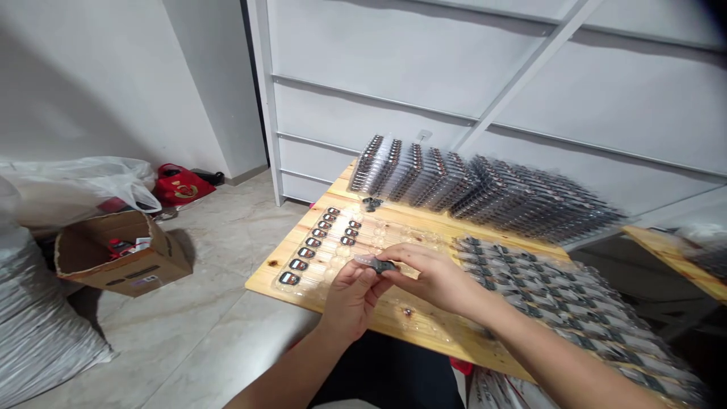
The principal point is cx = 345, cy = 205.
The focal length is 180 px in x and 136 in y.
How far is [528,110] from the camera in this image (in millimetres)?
761

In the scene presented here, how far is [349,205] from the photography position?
1.789 feet

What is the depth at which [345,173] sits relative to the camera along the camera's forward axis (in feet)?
2.316

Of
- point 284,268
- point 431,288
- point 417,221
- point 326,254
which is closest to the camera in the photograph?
point 431,288

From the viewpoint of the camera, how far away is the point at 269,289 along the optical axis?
31.9 cm

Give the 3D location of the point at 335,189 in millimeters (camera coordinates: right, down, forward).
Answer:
(-34, -71, 623)

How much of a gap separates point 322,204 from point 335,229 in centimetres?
11.7

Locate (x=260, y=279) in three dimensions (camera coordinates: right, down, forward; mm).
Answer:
(-157, 182, 333)

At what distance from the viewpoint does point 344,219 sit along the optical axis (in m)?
0.491

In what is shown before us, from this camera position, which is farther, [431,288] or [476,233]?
[476,233]

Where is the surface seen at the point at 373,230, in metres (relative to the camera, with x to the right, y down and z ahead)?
(0.074, 0.090, 0.483)

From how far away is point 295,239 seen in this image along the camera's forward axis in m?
0.416

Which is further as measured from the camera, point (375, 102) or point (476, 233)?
point (375, 102)

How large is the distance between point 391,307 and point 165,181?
5.276 feet

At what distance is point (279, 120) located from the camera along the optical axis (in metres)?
0.914

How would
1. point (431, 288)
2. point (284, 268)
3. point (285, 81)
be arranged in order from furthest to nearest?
point (285, 81) → point (284, 268) → point (431, 288)

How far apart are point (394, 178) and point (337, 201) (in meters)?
0.194

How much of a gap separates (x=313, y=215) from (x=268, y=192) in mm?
1428

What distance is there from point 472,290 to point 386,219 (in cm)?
35.0

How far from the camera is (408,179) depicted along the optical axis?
0.536 m

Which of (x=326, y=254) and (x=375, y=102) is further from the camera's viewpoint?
(x=375, y=102)

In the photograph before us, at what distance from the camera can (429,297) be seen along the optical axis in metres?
0.191

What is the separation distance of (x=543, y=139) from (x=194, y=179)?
1.938m
